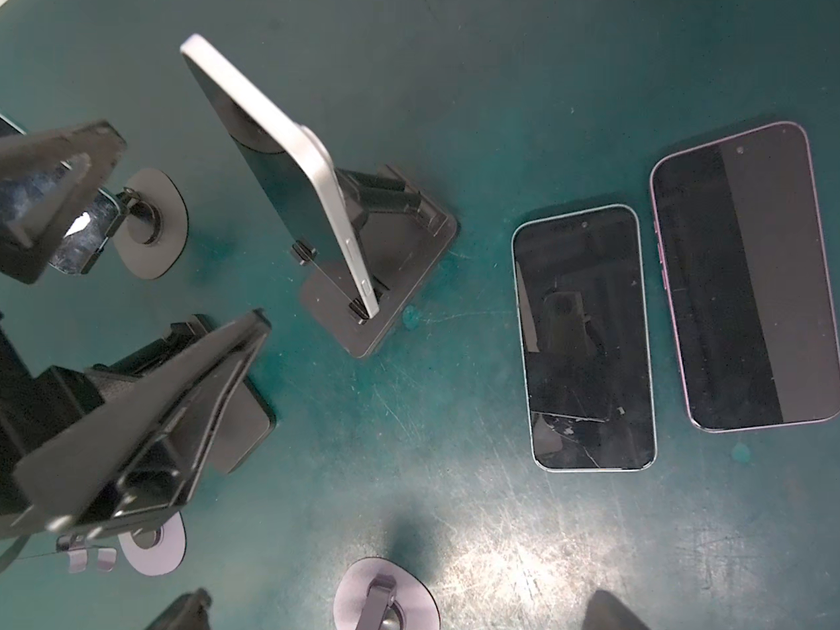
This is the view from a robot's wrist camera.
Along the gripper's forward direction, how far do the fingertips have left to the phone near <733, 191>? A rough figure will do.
7 in.

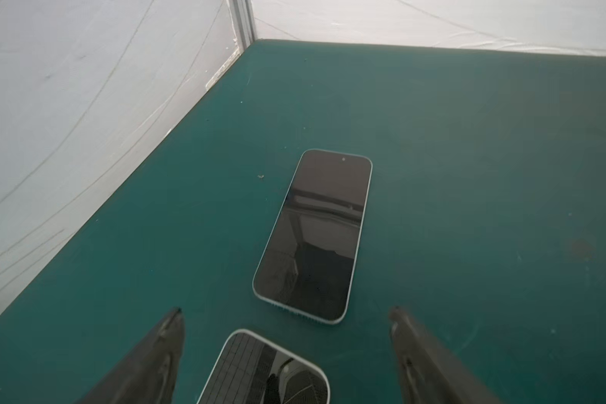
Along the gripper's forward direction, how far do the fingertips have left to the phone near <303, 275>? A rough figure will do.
3 in.

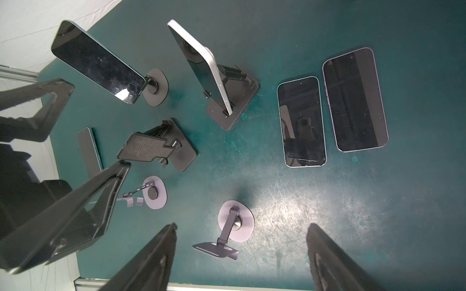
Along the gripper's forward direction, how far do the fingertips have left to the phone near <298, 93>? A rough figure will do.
9 in.

